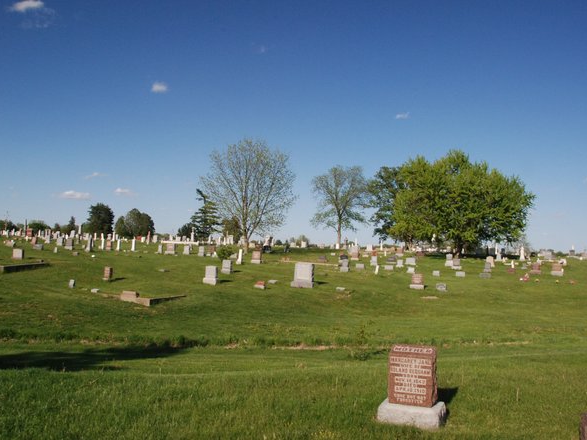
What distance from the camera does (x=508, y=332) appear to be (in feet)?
67.7

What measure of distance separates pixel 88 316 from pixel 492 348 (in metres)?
14.5

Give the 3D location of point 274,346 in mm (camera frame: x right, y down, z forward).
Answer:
(-657, 4384, 17500)

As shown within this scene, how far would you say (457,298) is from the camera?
3155 cm

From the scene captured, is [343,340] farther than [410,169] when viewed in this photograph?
No

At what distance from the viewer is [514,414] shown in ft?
26.2

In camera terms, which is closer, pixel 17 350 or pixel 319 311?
pixel 17 350

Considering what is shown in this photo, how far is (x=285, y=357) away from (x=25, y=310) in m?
10.2

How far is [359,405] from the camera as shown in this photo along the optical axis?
8163mm

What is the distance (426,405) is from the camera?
7744 millimetres

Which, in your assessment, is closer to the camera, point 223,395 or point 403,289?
point 223,395

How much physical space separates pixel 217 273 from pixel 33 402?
22.9 m

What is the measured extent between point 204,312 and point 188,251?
94.3 feet

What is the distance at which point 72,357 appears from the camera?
44.2 feet

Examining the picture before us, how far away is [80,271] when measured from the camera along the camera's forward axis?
96.7ft

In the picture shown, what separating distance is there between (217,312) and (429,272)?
2761 centimetres

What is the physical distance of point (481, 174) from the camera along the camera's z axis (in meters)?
65.0

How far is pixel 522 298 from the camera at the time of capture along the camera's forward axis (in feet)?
108

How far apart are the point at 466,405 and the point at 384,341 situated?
969 cm

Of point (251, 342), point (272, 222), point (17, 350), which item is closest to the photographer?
point (17, 350)

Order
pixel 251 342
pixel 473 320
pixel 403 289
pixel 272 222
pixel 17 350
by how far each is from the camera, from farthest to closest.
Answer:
pixel 272 222, pixel 403 289, pixel 473 320, pixel 251 342, pixel 17 350

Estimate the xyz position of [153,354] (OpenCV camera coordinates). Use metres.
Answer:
(-4.14, 3.98, 14.96)

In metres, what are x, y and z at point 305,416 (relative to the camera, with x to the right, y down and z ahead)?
(0.18, 2.89, 7.42)
